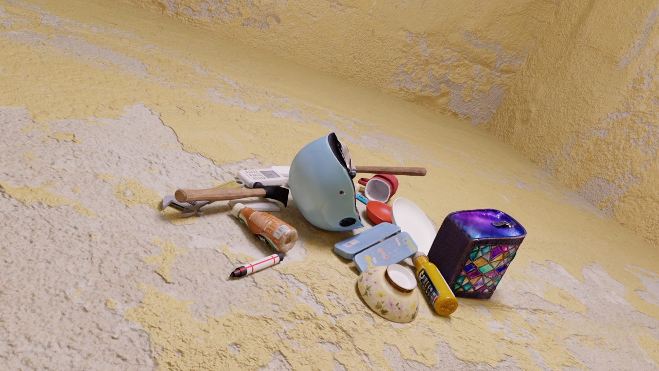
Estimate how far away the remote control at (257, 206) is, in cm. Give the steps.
Edges: (229, 205), (279, 205)
Real span across the line of sight: about 12.0 cm
Span in pixels = 279 - 229 = 50 px
Focal length: about 470 px
Distance from the camera = focal length * real span / span in pixels = 470 * 12.0 / 50 = 112.8 cm
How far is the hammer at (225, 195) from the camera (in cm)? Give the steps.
Edges: (176, 190), (288, 195)
Real span across the line of sight: about 25.4 cm
Span in pixels = sqrt((288 - 176)^2 + (195 - 190)^2) = 112 px
Distance from the camera = focal length * real span / span in pixels = 470 * 25.4 / 112 = 106.6 cm
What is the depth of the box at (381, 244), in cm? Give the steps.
Edges: (334, 247), (417, 250)
Real span across the line of sight: about 20.1 cm
Span in pixels = sqrt((417 - 334)^2 + (250 - 247)^2) = 83 px
Distance from the camera = focal length * real span / span in pixels = 470 * 20.1 / 83 = 113.8 cm
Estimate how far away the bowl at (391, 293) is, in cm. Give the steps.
Edges: (358, 293), (417, 293)
Real span across the line of sight: about 12.5 cm
Span in pixels = 417 - 358 = 59 px
Distance from the camera = focal length * real span / span in pixels = 470 * 12.5 / 59 = 99.6 cm
